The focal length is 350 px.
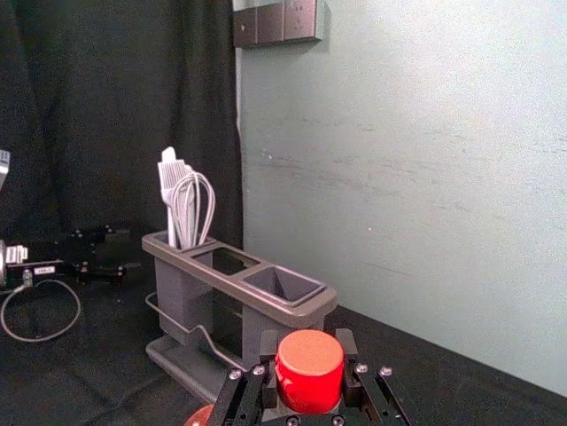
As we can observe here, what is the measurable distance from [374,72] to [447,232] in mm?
377

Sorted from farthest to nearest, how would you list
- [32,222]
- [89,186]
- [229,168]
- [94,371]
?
[229,168] → [89,186] → [32,222] → [94,371]

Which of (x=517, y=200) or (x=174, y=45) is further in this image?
(x=174, y=45)

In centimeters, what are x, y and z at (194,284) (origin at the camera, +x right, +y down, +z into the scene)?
(-9.9, 7.9, 38.9)

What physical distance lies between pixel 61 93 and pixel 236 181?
47.5cm

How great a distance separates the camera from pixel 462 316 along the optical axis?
0.747 m

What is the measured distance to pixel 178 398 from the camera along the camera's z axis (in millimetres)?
384

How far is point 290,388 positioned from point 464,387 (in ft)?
1.267

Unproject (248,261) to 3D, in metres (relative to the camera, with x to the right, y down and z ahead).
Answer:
(-0.036, 0.049, 0.361)

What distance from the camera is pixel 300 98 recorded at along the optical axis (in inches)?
34.81

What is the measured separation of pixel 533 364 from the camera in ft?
2.233

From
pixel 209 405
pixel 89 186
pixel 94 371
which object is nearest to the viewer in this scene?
pixel 209 405

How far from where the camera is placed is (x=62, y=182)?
2.702ft

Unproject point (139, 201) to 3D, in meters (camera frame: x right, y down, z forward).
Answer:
(-0.395, -0.035, 0.958)

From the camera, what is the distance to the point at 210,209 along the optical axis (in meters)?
0.385

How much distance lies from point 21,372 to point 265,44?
2.714 ft

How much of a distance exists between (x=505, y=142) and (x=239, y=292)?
591 millimetres

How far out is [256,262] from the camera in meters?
0.356

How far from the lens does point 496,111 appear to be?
633mm

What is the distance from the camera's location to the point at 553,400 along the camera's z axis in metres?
0.402

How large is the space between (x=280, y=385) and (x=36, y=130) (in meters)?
0.869

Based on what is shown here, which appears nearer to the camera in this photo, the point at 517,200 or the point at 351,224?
the point at 517,200
